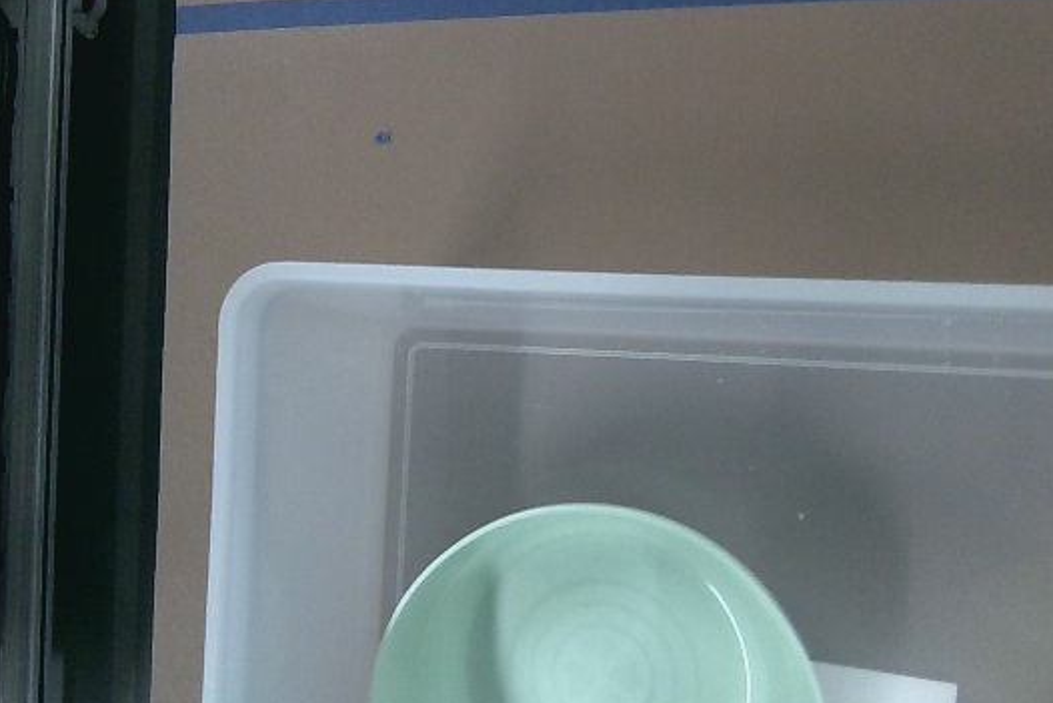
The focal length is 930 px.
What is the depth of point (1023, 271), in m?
0.27
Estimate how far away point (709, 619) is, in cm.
28.5
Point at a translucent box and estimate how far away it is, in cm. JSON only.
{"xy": [621, 287], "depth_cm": 19.5}
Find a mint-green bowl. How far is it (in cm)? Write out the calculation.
Position in the image: (601, 669)
Endpoints: (375, 655), (807, 655)
Apparent size = 807 - 375 = 432 px
Physical size ≈ 12.4 cm
Depth = focal length * physical size / apparent size = 930 * 12.4 / 432 = 26.7 cm
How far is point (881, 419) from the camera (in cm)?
27.6
